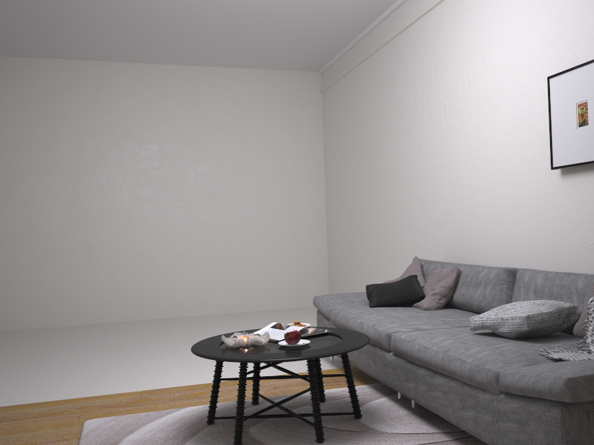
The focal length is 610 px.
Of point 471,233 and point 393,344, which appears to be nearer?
point 393,344

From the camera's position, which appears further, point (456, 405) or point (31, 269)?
point (31, 269)

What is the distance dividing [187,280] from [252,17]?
3.40m

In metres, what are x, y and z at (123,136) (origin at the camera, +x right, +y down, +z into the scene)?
(-2.15, -1.07, 7.71)

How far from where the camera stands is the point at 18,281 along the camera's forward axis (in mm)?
7368

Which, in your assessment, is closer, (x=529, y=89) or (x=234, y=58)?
(x=529, y=89)

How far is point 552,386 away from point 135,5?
17.0 ft

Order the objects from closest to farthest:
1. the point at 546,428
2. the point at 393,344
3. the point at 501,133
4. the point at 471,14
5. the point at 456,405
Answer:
1. the point at 546,428
2. the point at 456,405
3. the point at 393,344
4. the point at 501,133
5. the point at 471,14

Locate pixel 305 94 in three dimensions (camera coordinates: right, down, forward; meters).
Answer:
(0.12, -1.75, 8.32)

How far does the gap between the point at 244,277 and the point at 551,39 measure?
17.2 feet

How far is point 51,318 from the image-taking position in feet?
24.4

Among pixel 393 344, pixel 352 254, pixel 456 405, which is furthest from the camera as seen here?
pixel 352 254

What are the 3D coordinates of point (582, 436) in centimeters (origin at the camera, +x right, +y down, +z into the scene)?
(99, 74, 205)

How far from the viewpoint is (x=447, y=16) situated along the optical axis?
4969mm

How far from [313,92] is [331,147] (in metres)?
0.87

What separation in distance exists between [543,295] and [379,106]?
11.6ft

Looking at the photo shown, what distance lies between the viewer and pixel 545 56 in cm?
378

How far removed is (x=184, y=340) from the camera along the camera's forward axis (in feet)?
20.0

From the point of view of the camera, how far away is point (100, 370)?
4.89 m

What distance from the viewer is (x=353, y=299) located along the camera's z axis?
4.73 metres

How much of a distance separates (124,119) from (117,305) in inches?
90.3

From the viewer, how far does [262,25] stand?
645 centimetres

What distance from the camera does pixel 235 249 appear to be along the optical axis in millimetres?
8023
